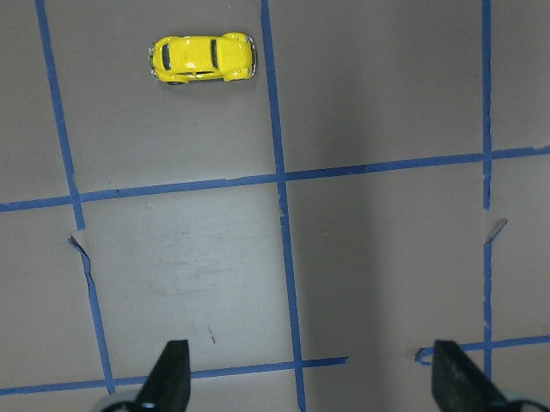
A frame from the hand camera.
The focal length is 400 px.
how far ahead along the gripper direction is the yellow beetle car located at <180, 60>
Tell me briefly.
Approx. 27.3 centimeters.
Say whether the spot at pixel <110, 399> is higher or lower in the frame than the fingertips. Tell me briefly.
In the frame, the spot at pixel <110, 399> appears lower than the fingertips.
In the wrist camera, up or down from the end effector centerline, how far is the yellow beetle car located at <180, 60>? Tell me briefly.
It's 18.0 centimeters up.
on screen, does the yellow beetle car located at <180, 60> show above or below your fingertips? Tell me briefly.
In the camera image, the yellow beetle car located at <180, 60> is above the fingertips.
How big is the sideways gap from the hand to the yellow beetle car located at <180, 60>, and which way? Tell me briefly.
I'd say 11.4 centimeters left.
